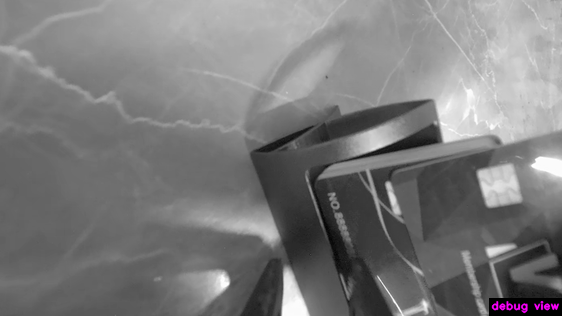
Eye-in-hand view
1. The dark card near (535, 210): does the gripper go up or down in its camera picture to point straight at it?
Up.
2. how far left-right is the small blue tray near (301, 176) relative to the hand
I'd say 0.5 centimeters left.
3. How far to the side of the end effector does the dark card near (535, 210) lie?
That's 5.4 centimeters right.
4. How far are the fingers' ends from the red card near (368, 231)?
approx 2.9 centimeters
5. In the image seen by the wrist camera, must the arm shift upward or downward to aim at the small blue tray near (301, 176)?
Direction: up.
